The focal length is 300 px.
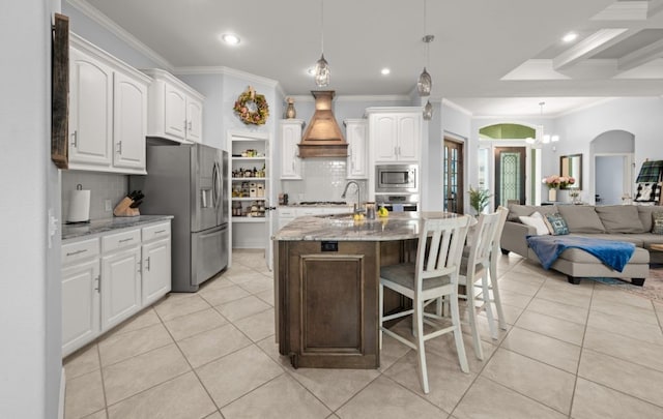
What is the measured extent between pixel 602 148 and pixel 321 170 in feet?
22.8

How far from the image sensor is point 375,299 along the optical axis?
184cm

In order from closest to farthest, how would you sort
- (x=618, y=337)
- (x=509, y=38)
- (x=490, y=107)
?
(x=618, y=337) < (x=509, y=38) < (x=490, y=107)

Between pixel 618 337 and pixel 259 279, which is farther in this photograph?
pixel 259 279

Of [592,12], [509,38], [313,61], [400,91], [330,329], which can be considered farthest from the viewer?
[400,91]

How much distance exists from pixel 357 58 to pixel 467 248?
2.92 meters

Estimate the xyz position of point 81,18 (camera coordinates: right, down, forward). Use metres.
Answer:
(-2.49, -1.90, 2.93)

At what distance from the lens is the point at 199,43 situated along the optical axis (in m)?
3.68

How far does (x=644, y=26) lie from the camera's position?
126 inches

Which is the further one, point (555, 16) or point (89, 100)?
point (555, 16)

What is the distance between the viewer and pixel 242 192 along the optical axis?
521 cm

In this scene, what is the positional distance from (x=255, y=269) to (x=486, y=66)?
14.6 ft

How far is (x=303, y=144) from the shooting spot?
5.17m

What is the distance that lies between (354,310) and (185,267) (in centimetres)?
231

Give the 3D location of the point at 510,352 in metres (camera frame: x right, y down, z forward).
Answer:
(1.27, 1.01, 2.09)

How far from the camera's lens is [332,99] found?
5480mm

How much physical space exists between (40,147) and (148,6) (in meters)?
2.86

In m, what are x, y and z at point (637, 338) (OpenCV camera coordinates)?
(2.37, 1.00, 2.29)

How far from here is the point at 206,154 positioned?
3512 mm

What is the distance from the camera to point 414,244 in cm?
241

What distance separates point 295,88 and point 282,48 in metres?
1.45

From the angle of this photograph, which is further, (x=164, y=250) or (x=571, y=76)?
(x=571, y=76)

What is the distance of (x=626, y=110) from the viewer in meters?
6.21
